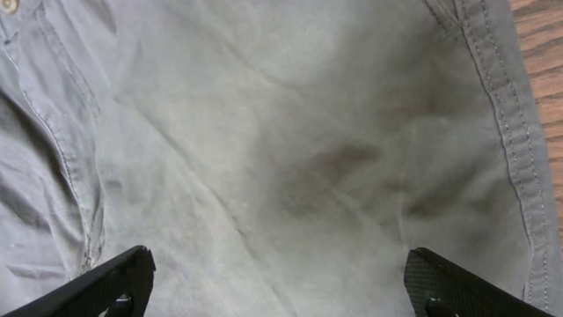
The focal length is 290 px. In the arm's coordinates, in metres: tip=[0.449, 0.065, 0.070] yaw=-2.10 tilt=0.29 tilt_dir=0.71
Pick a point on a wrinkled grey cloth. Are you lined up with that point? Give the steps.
Wrinkled grey cloth: at (284, 140)
Going straight down, the gripper lands at: (315, 175)
Gap right in the image: about -0.019 m
Gap up in the image: about 0.020 m
Image right, in the arm's axes = (cos(yaw), sin(yaw)) = (cos(-2.10), sin(-2.10)) = (-0.505, -0.863)
Image up, in the arm's axes = (-sin(yaw), cos(yaw)) = (0.863, -0.505)
Move = gap right * image right + gap up * image up = -0.019 * (-0.505, -0.863) + 0.020 * (0.863, -0.505) = (0.027, 0.006) m
Target = tip + move = (0.449, 0.065) + (0.027, 0.006) = (0.476, 0.071) m
Length of the move = sqrt(0.027^2 + 0.006^2) = 0.028 m
Lined up (within 0.02 m)? 0.028 >= 0.02, so no
